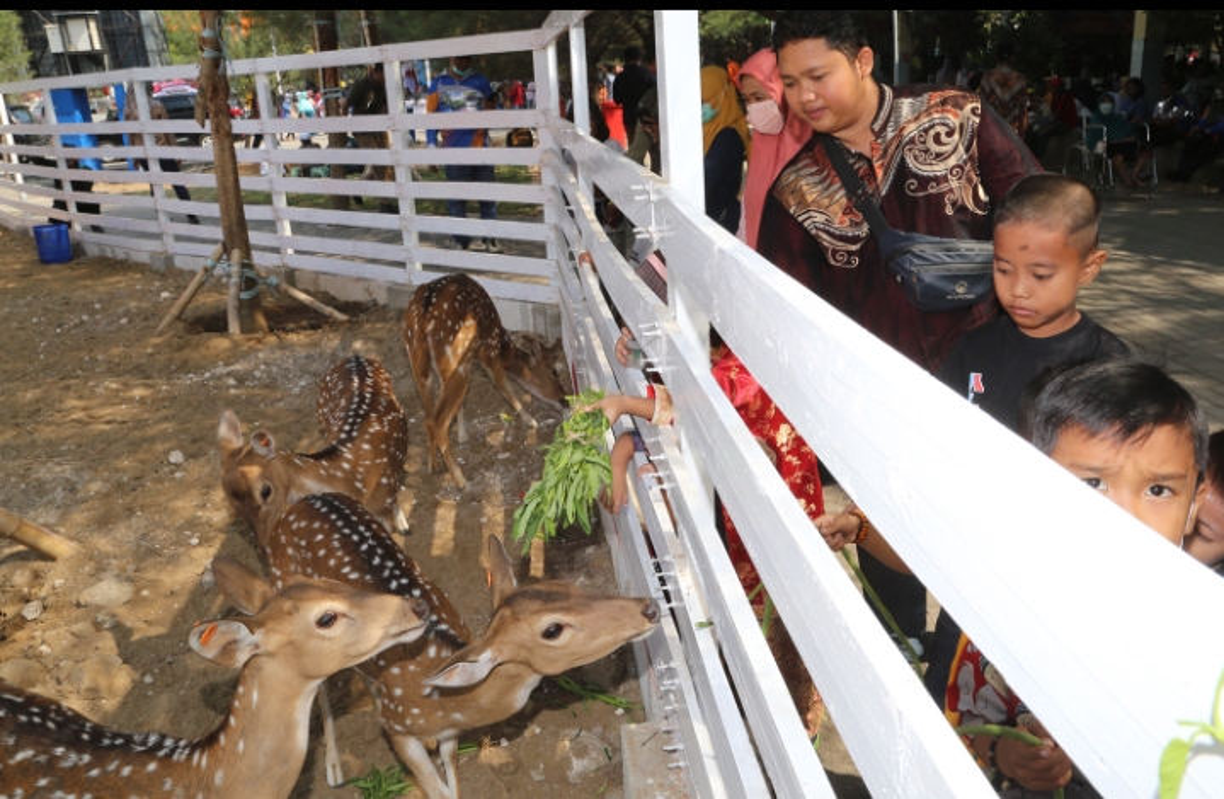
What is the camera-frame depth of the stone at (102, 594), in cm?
474.6
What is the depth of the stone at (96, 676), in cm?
415.6
